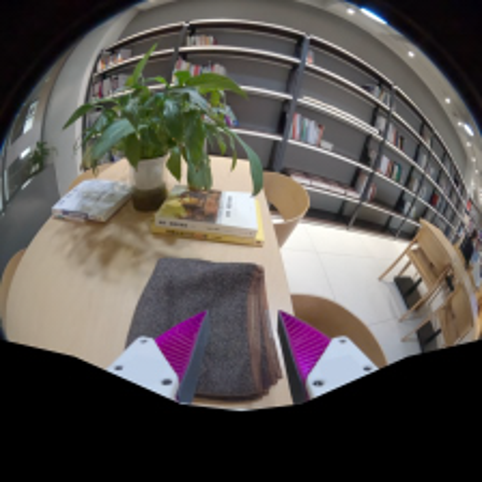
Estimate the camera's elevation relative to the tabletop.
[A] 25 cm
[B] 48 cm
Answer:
[A]
